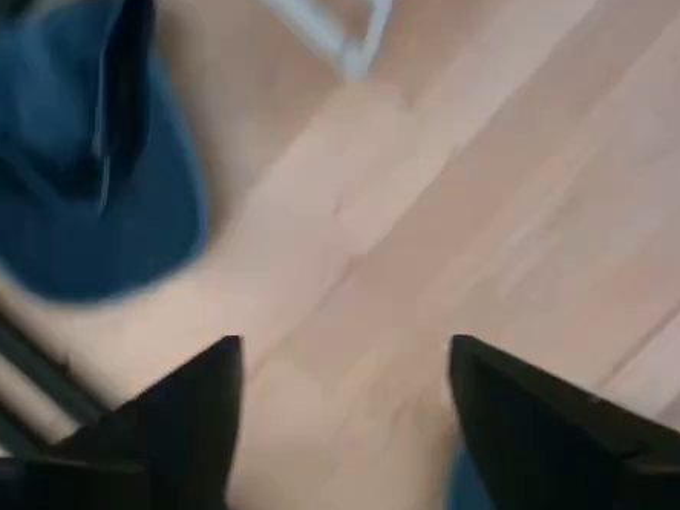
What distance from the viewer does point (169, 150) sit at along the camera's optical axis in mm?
318

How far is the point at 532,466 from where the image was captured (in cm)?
7.7

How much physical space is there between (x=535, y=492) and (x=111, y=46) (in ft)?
1.100

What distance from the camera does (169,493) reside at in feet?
0.202

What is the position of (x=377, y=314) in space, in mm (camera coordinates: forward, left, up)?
(370, -27, -44)

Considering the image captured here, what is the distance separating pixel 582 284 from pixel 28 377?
41.3cm

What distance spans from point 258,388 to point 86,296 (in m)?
0.141

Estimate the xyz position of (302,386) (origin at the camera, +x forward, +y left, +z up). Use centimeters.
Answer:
(37.1, 2.9, -9.9)

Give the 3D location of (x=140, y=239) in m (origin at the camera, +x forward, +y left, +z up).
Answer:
(0.341, 0.142, 0.011)

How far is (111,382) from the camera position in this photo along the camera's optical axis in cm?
36.4

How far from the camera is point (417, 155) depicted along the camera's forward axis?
1.194 feet

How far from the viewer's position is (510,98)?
0.365 meters

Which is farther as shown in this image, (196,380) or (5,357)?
(5,357)

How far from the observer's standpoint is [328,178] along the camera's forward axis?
362 millimetres

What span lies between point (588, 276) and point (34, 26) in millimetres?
427

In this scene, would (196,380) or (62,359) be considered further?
(62,359)

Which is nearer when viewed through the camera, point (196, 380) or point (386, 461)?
point (196, 380)

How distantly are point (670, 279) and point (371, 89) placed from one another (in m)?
0.257

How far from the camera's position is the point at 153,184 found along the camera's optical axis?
33.1 cm

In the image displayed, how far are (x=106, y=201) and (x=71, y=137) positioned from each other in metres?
0.048

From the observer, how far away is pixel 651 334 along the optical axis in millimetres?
380
